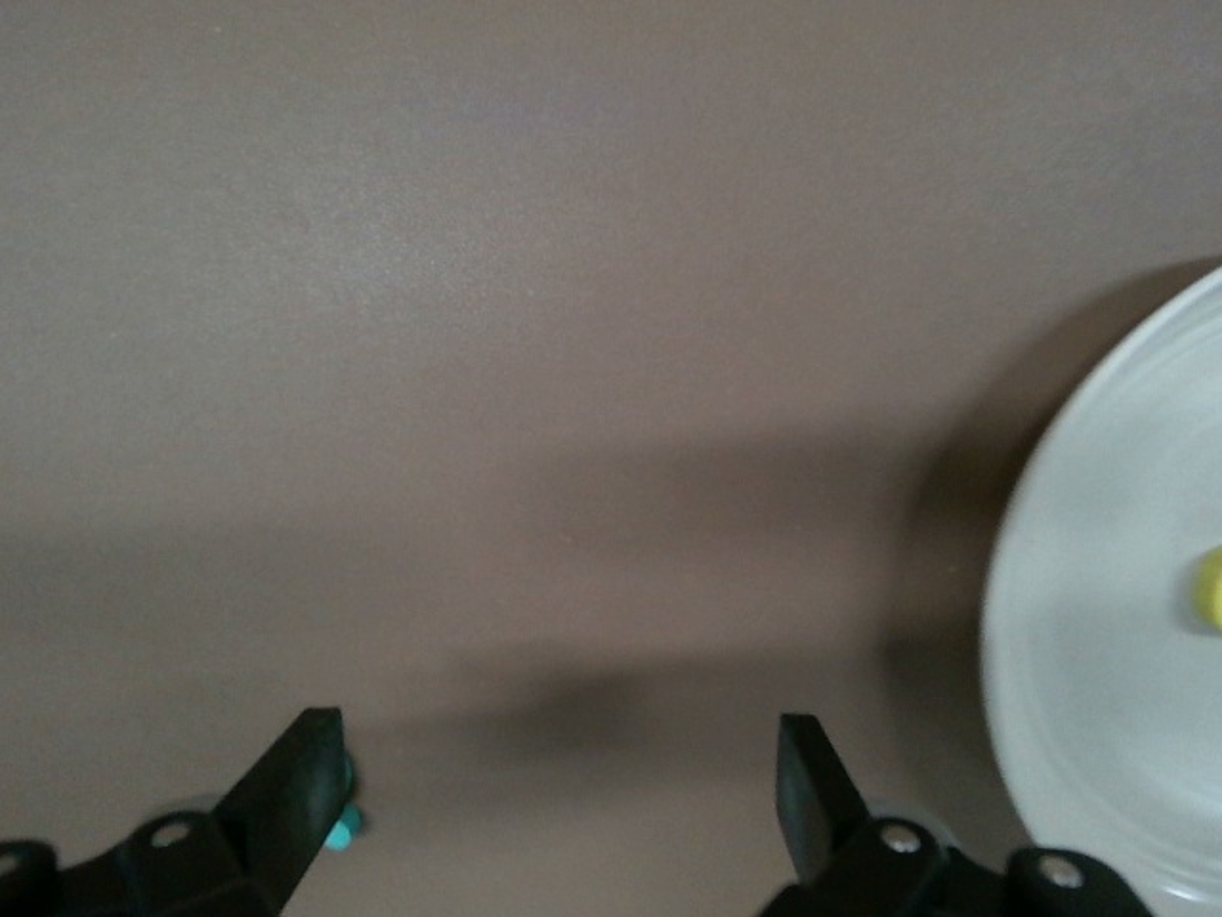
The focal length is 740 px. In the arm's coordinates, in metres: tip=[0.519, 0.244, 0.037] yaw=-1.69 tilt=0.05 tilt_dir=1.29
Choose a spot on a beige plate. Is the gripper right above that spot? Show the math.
Beige plate: pixel (1098, 652)
Spot straight below the gripper: (583, 656)
Offset right in the picture ≈ 0.140 m
Offset up in the picture ≈ 0.004 m
Picture right, in the arm's axes = (cos(yaw), sin(yaw)) = (cos(-1.69), sin(-1.69)) = (-0.119, -0.993)
Picture up, in the arm's axes = (-sin(yaw), cos(yaw)) = (0.993, -0.119)
Move = offset right · picture right + offset up · picture up = 0.140 · (-0.119, -0.993) + 0.004 · (0.993, -0.119) = (-0.013, -0.139) m
Target = tip + move = (0.519, 0.244) + (-0.013, -0.139) = (0.506, 0.105) m
Length of the move = √((-0.013)² + (-0.139)²) = 0.140 m
Lined up (within 0.02 m)? 0.140 ≥ 0.02, so no
